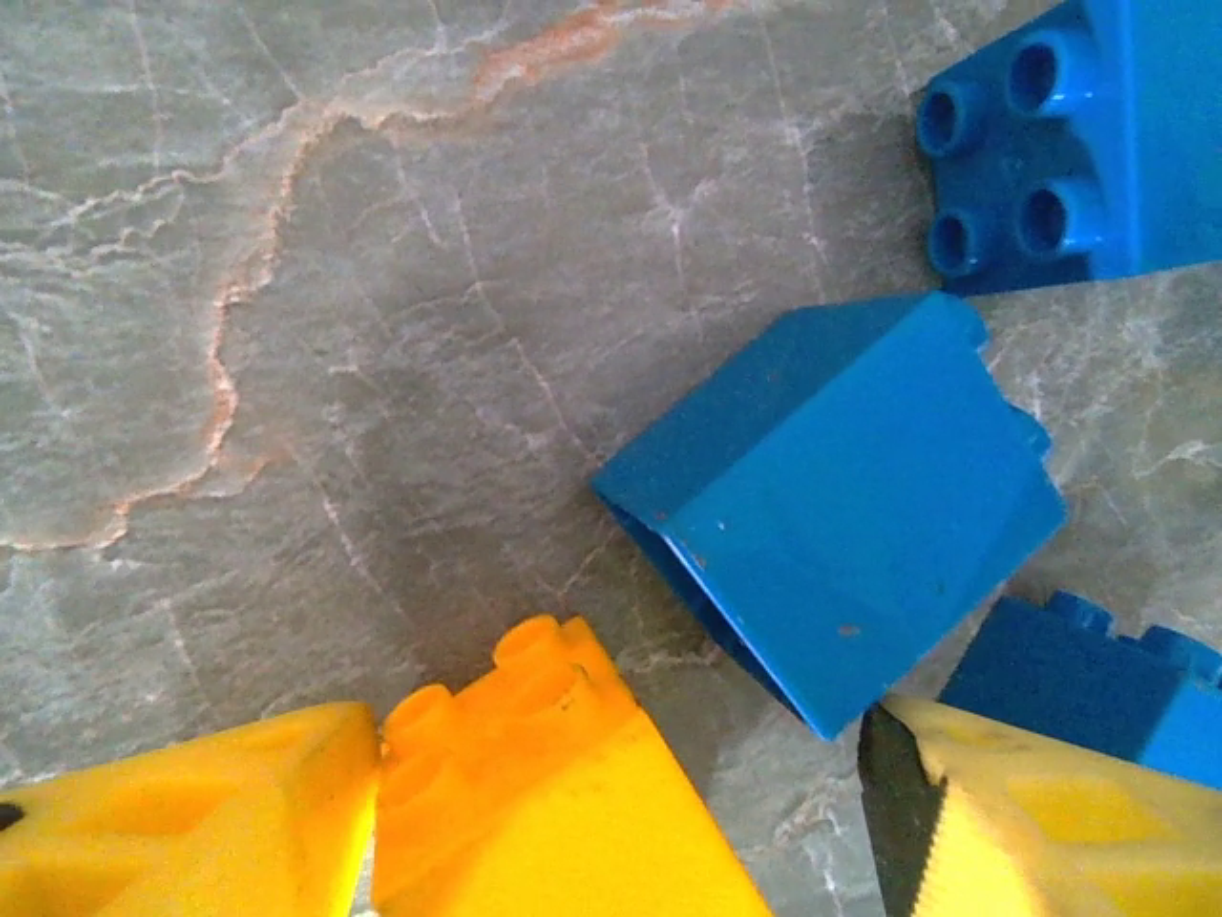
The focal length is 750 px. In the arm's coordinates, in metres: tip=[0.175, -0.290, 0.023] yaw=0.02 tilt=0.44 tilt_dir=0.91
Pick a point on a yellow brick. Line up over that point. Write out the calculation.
Yellow brick: pixel (518, 755)
Where the gripper would land: (586, 696)
Error right in the picture ≈ -0.014 m
Error up in the picture ≈ 0.008 m (measured in the arm's xy plane; from this camera angle, the point appears below the landing spot)
Picture right, in the arm's axes = (cos(yaw), sin(yaw)) = (cos(0.02), sin(0.02)) = (1.000, 0.020)
Picture up, in the arm's axes = (-sin(yaw), cos(yaw)) = (-0.020, 1.000)
Move = error right · picture right + error up · picture up = -0.014 · (1.000, 0.020) + 0.008 · (-0.020, 1.000) = (-0.014, 0.008) m
Goal = tip + move = (0.175, -0.290) + (-0.014, 0.008) = (0.161, -0.282) m
Distance to move = √((-0.014)² + 0.008²) = 0.016 m
Lined up before the move (within 0.02 m)? 0.016 < 0.02, so yes
